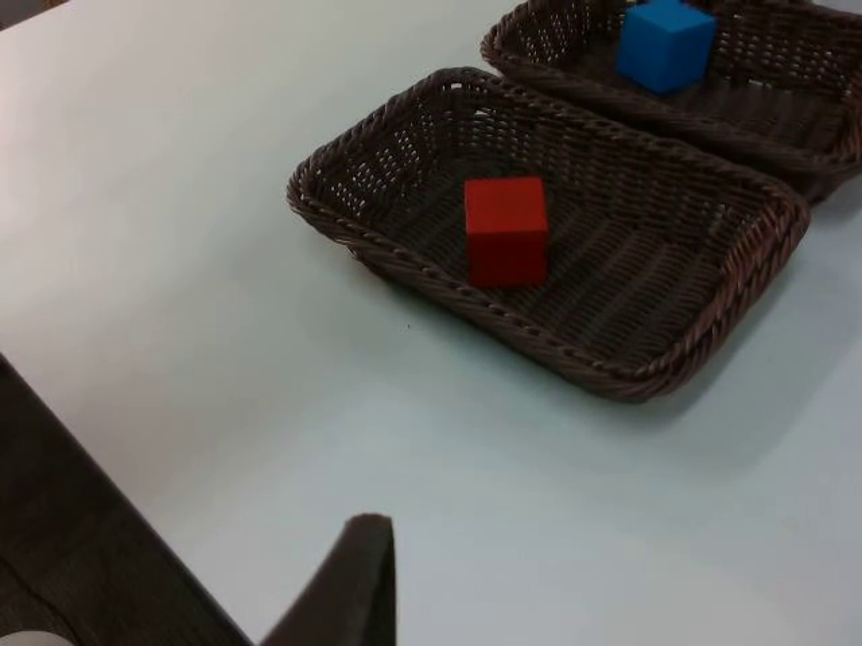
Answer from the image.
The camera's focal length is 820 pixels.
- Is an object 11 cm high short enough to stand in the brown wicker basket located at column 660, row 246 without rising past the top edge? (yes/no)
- No.
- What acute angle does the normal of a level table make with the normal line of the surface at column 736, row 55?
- 70 degrees.
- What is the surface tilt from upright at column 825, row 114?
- 89 degrees.
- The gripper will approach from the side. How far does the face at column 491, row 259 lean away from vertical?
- 2 degrees.
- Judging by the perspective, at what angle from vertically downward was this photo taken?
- 43 degrees.
